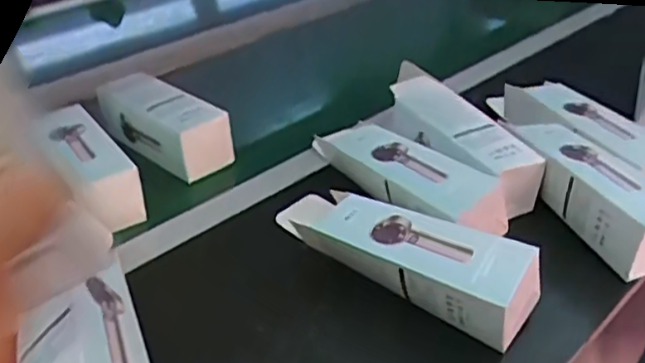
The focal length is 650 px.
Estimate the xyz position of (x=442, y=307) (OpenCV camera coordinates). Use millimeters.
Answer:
(89, 93, 485)

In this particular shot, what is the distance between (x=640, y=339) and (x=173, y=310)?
3.321ft

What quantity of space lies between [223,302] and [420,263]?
165mm

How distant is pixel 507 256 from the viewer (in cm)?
46.5

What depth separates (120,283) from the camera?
458 mm

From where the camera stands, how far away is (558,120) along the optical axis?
2.177ft

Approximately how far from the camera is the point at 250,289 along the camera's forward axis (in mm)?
519

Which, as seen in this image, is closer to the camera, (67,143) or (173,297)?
(173,297)

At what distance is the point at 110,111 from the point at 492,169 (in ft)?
1.382

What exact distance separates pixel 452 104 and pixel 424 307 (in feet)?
0.788

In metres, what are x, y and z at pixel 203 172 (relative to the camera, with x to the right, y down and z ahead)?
(-0.122, -0.009, 0.670)

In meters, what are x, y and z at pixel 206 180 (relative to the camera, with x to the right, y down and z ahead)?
(-0.120, -0.001, 0.680)

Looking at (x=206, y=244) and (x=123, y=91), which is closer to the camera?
(x=206, y=244)

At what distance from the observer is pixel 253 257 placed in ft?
1.744

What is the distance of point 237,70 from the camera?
43.51 inches

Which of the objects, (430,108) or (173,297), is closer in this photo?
(173,297)

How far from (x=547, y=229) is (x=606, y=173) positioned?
76 millimetres

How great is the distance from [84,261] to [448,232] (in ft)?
0.847

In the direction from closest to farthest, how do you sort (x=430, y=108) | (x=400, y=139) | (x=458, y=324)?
(x=458, y=324), (x=400, y=139), (x=430, y=108)

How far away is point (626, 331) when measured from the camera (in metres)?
1.185

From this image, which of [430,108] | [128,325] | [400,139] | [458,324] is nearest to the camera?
[128,325]

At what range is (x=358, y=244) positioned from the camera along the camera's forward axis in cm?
49.2

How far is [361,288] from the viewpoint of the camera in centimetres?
53.9
